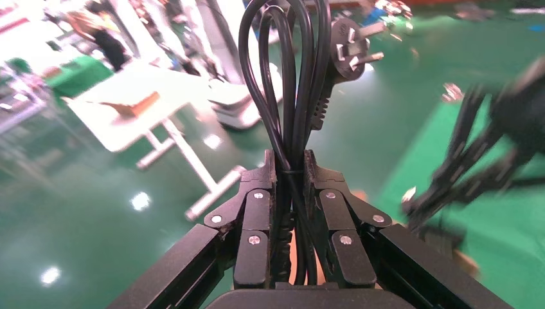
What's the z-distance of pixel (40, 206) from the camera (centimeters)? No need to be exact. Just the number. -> 240
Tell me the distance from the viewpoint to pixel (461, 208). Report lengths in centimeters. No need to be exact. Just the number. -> 51
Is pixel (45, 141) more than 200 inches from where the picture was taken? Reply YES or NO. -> NO
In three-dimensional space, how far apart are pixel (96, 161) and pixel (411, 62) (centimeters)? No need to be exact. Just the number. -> 302
